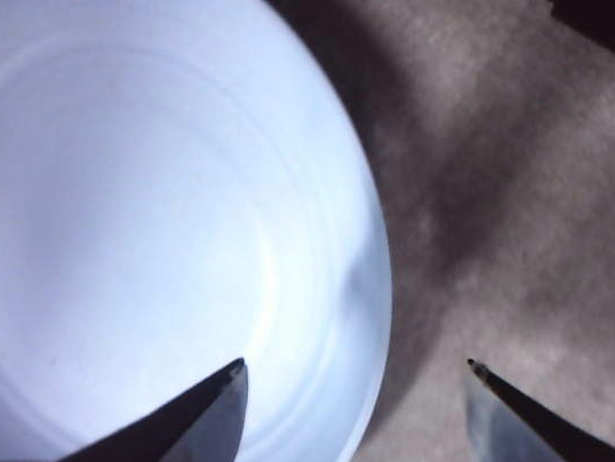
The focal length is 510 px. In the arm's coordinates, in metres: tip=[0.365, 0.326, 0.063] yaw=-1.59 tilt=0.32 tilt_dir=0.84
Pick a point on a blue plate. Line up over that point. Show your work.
Blue plate: pixel (135, 228)
Where the gripper would land: (384, 365)
Gap right in the image ≈ -0.092 m
Gap up in the image ≈ 0.034 m
Image right, in the arm's axes = (cos(yaw), sin(yaw)) = (cos(-1.59), sin(-1.59)) = (-0.019, -1.000)
Image up, in the arm's axes = (-sin(yaw), cos(yaw)) = (1.000, -0.019)
Move = gap right × image right + gap up × image up = -0.092 × (-0.019, -1.000) + 0.034 × (1.000, -0.019) = (0.036, 0.091) m
Target = tip + move = (0.365, 0.326) + (0.036, 0.091) = (0.401, 0.417) m
Length of the move = √(0.036² + 0.091²) = 0.098 m
Lined up before the move (within 0.02 m)? 0.098 ≥ 0.02, so no
